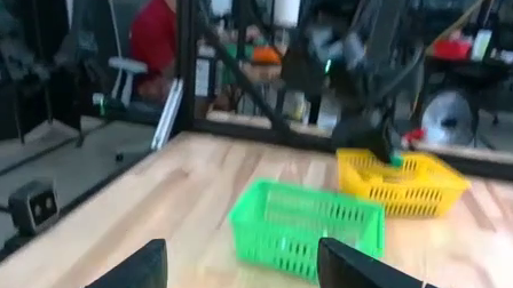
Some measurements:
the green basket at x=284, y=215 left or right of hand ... Right.
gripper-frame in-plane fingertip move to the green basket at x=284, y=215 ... Right: 74 mm, then down: 129 mm.
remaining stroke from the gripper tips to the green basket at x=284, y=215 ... 335 mm.
